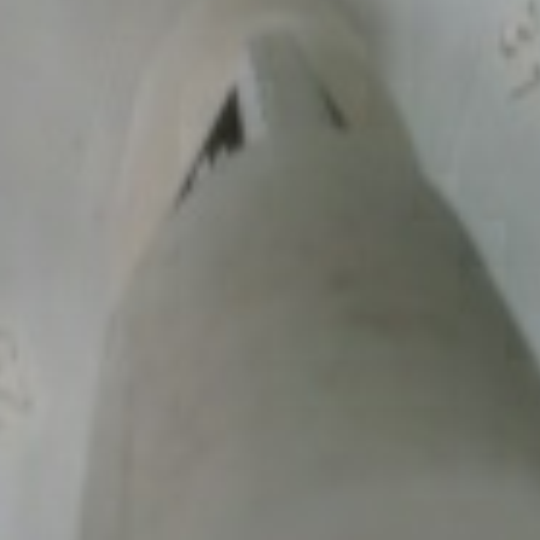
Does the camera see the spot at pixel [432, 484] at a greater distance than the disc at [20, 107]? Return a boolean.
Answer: false
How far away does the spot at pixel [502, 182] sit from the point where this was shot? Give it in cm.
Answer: 14.4 centimeters
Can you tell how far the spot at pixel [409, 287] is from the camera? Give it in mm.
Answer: 61 millimeters
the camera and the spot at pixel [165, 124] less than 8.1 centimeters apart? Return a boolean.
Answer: false
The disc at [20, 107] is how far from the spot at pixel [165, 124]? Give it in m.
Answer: 0.024 meters
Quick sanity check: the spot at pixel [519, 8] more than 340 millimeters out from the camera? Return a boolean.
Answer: false
